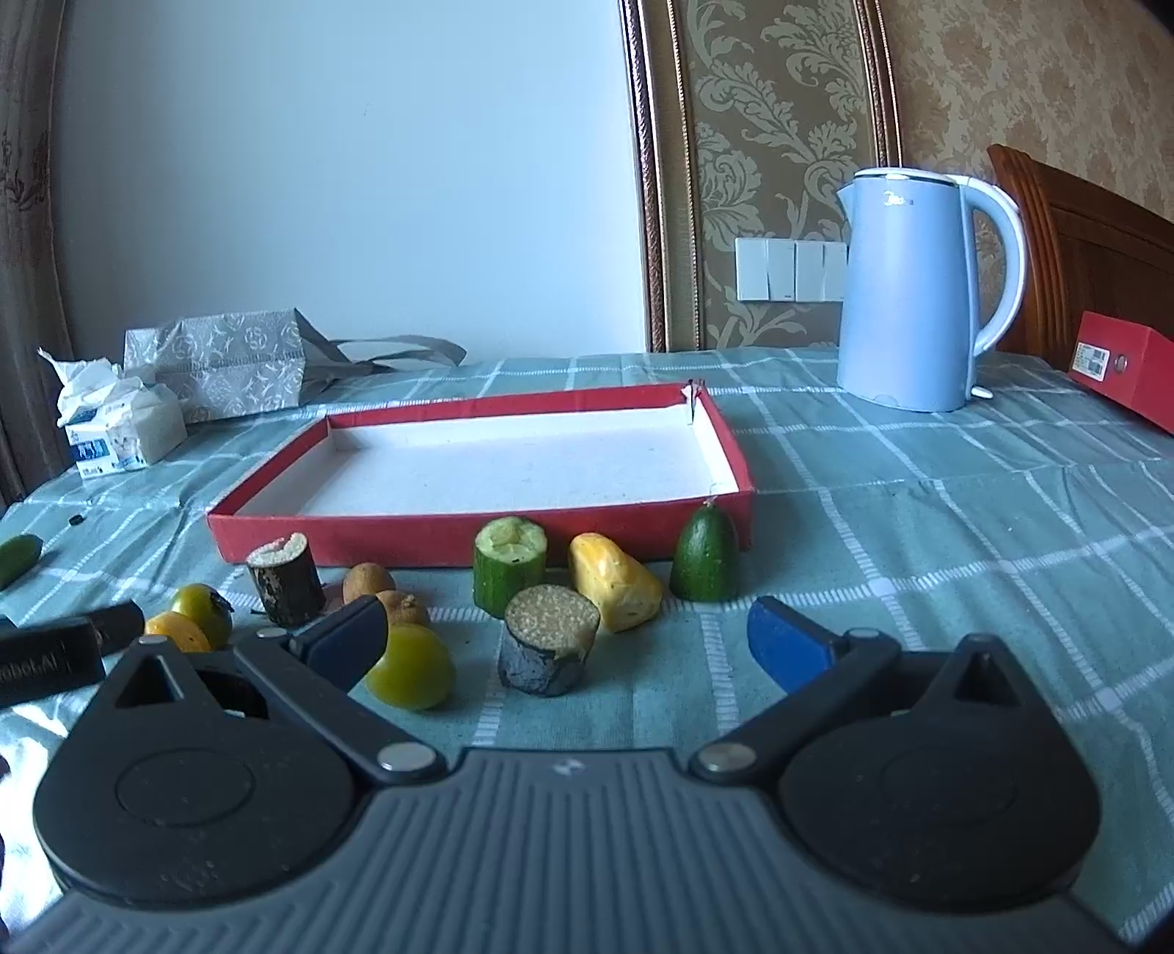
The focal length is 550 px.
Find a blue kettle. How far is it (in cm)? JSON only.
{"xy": [910, 336], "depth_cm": 43.0}
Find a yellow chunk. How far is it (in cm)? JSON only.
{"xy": [621, 588], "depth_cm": 22.2}
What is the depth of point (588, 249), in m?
0.773
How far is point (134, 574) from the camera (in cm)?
28.3
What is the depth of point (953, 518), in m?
0.273
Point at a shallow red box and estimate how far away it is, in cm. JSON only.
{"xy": [389, 485], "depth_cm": 37.6}
